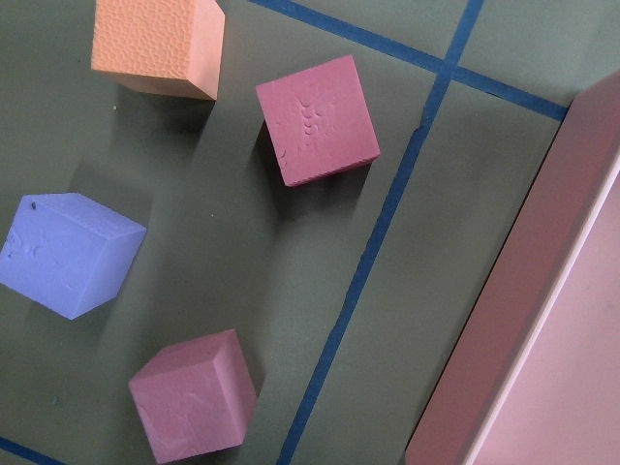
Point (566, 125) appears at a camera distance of 30.0 centimeters.
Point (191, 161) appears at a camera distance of 32.7 centimeters.
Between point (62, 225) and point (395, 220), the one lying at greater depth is point (395, 220).
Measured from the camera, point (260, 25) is 31.5 centimeters away.
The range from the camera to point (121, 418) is 35.1 centimeters.
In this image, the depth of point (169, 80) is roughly 27.3 centimeters.
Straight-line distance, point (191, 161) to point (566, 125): 26.1 centimeters.
